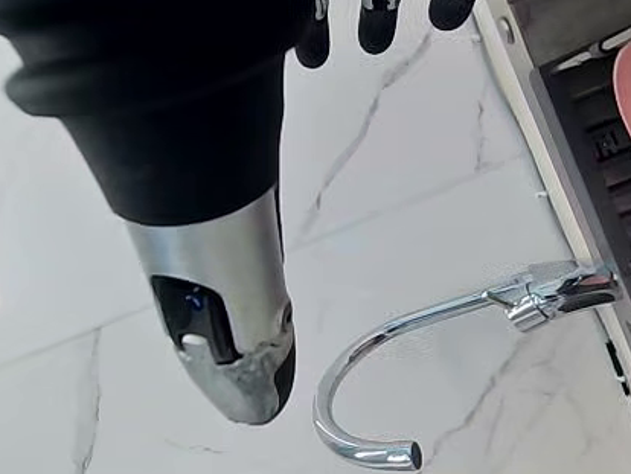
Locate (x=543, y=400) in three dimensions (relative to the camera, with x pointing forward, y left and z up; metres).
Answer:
(0.592, -0.271, -0.194)

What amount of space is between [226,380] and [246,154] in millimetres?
45

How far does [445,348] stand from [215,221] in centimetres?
56.9

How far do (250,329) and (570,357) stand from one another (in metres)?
0.602

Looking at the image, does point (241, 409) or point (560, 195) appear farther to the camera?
point (560, 195)

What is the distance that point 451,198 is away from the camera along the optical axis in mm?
565

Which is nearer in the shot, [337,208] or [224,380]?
[224,380]

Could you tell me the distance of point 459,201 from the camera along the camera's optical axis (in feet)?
1.851

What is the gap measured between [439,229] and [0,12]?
1.824 feet

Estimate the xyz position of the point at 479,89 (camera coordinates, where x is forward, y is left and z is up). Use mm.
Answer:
(549, -191, 174)

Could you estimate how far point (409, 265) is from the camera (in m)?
0.578

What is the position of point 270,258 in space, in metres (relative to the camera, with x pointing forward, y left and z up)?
(0.079, 0.008, -0.004)

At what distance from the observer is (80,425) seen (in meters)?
0.666

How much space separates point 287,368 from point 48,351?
0.700 meters

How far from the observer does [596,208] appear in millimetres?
426

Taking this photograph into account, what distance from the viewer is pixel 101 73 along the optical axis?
0.049 meters

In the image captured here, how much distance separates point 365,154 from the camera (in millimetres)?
567

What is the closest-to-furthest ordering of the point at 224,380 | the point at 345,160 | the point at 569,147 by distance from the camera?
the point at 224,380 → the point at 569,147 → the point at 345,160

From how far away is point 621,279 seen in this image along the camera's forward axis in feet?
1.395

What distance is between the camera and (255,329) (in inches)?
3.22

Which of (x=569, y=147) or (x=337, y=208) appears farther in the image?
(x=337, y=208)

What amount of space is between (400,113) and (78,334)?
0.538 metres

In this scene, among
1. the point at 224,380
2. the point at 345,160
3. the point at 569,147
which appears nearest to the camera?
the point at 224,380
